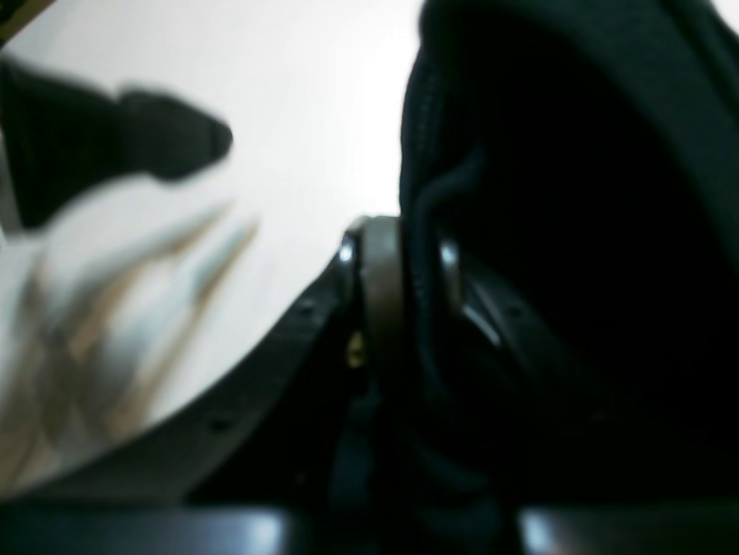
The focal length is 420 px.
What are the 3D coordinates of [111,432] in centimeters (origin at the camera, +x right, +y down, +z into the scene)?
(-12.1, 7.3, 21.2)

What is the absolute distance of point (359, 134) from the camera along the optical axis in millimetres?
242

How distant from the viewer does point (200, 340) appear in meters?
0.216

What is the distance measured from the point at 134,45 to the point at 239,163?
0.565 feet

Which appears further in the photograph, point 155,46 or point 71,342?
point 155,46

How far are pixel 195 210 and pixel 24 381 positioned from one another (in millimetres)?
125

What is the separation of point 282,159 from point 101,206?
0.121 m

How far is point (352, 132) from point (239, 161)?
0.070 metres

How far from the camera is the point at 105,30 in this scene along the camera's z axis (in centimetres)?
36.4

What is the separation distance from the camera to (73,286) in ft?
0.843

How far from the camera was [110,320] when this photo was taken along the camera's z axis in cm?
23.9

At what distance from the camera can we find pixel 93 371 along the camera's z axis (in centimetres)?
22.9

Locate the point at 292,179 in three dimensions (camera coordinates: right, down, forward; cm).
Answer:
(-4.2, -5.4, 24.2)

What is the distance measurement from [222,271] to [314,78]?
137mm

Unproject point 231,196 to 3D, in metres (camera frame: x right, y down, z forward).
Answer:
(-0.077, -0.046, 0.250)

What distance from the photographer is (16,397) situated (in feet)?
0.779

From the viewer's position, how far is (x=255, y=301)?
0.215 m

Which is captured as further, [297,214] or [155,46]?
[155,46]

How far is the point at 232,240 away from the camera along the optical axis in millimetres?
236

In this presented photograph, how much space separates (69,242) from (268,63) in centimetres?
16.7
